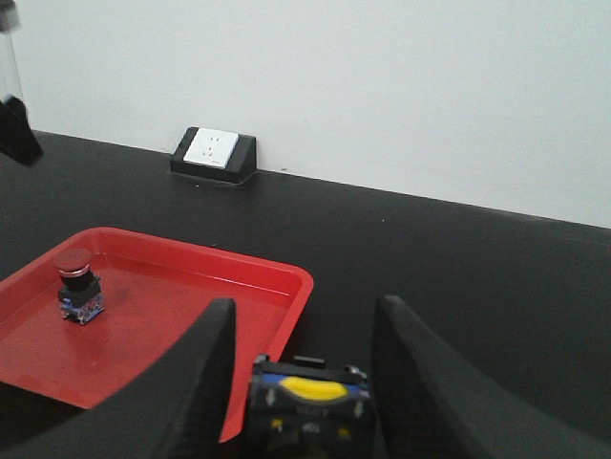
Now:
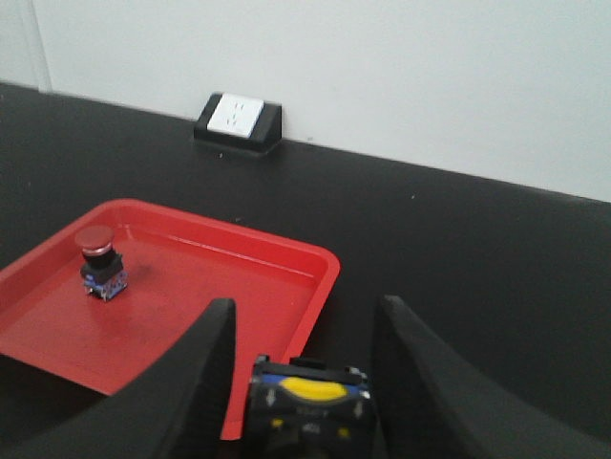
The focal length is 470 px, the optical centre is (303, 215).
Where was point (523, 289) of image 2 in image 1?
[488, 301]
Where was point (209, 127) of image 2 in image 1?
[185, 159]
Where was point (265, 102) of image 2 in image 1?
[240, 135]
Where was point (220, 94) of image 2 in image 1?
[196, 127]
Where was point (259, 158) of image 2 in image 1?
[234, 188]
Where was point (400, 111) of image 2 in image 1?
[368, 140]
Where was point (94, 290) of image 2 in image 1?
[70, 313]
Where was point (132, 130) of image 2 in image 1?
[109, 164]
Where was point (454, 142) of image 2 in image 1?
[420, 169]
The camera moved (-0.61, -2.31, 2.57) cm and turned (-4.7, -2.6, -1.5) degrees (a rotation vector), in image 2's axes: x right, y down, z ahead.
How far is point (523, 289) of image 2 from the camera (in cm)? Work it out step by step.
In image 1: (488, 301)
Lens distortion: small
Corrected for the turn = (488, 301) rotated by (4.7, 2.6, 1.5) degrees = (509, 268)
Disparity in y = 268 - 289 = -21 px
Pixels from centre = 268 - 215 = 53 px
Depth = (focal length * move down - pixels from centre * move ahead) / disparity = (470 * (-2.31) - 53 * 2.57) / (-21) = (-1085.7 - 136.21) / (-21) = -1221.91 / (-21) = 58.2 cm
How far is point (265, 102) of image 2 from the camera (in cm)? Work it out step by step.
In image 1: (240, 135)
Lens distortion: small
Corrected for the turn = (240, 135) rotated by (4.7, 2.6, 1.5) degrees = (263, 94)
Disparity in y = 94 - 102 = -8 px, too small to triangulate
Depth by eye: about 89.7 cm
